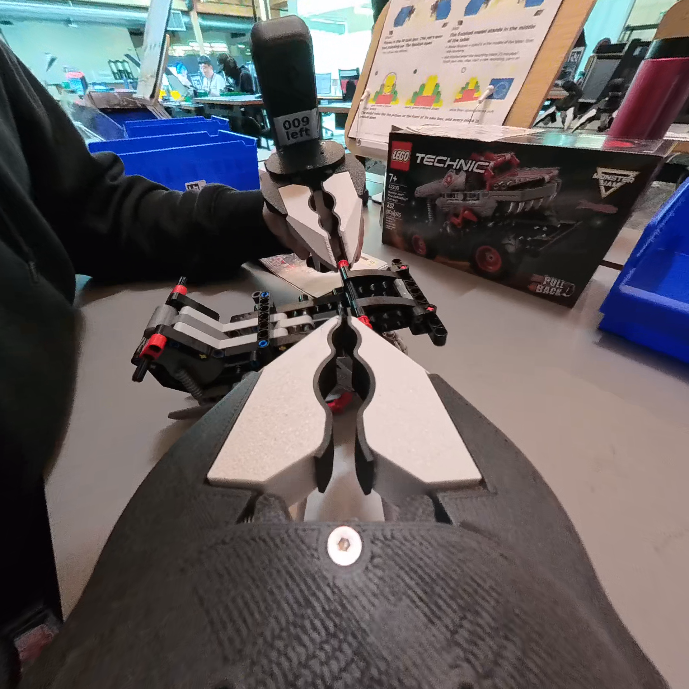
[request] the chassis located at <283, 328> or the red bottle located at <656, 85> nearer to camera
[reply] The chassis.
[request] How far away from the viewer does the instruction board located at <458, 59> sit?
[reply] 16 inches.
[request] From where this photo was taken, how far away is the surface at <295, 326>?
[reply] 7 inches.
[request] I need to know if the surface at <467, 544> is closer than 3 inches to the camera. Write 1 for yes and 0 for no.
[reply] 1
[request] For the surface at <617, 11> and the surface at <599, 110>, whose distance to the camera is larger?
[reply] The surface at <617, 11>.
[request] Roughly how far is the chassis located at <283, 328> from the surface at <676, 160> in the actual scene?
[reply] 75 inches.
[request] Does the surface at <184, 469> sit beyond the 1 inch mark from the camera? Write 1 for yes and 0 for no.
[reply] 1
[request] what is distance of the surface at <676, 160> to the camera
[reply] 47 inches.
